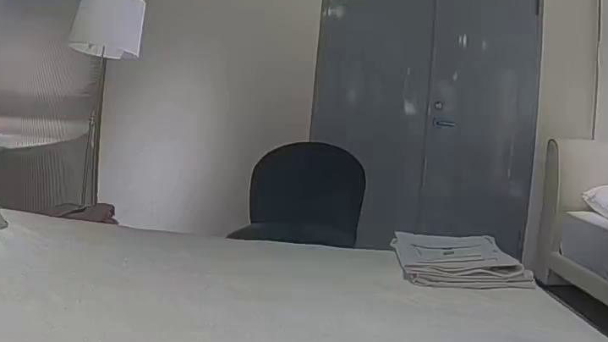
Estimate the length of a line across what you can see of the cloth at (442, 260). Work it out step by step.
Actual size ≈ 29.8 cm
Opposite edges: (397, 258), (521, 264)
Size in the image = √((521 - 397)² + (264 - 258)²) = 124 px
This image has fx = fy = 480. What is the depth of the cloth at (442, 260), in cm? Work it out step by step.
Distance = focal length × actual size / size in the image = 480 × 29.8 / 124 = 115.4 cm
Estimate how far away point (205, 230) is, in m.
2.788
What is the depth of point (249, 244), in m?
1.272
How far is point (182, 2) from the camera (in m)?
2.710
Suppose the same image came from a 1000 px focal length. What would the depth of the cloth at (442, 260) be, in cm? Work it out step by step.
Distance = focal length × actual size / size in the image = 1000 × 29.8 / 124 = 240.3 cm
